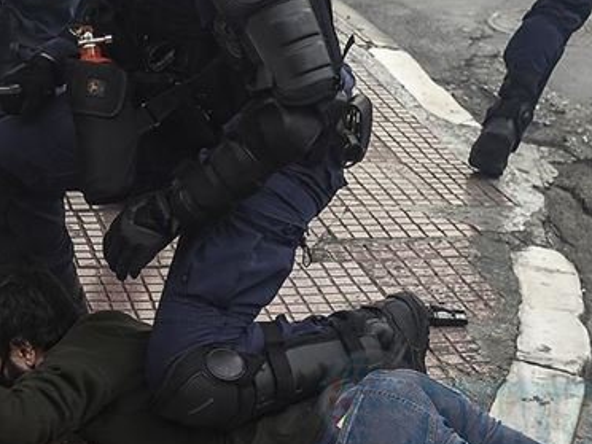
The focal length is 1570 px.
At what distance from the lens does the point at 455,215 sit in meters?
5.63

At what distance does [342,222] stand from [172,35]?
5.94 ft

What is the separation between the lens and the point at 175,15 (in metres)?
3.71

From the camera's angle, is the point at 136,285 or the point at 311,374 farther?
the point at 136,285

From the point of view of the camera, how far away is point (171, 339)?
3.51 metres

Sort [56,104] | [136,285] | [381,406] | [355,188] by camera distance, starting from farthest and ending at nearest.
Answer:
[355,188] → [136,285] → [56,104] → [381,406]

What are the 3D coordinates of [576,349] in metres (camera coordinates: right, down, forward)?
(0.83, 0.38, 4.64)

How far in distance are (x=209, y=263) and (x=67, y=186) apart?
62 centimetres

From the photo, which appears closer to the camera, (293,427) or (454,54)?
(293,427)

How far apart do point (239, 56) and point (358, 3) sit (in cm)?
521

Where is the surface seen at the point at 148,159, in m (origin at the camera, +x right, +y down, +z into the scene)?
(-0.37, -0.16, 3.98)

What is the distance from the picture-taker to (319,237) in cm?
529

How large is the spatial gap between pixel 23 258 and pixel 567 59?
13.6 feet

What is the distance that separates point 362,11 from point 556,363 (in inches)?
168

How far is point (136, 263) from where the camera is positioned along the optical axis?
366cm

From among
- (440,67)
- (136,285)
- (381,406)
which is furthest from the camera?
(440,67)

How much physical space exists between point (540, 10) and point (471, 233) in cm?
121

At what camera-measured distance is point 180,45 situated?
12.4ft

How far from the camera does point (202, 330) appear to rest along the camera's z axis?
3.56 m

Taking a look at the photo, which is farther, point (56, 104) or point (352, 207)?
point (352, 207)

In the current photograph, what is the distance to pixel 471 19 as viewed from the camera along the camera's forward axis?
8386 mm

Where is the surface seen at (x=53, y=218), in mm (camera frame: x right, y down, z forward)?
(-665, -9, 4282)

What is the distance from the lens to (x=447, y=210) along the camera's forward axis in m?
5.67
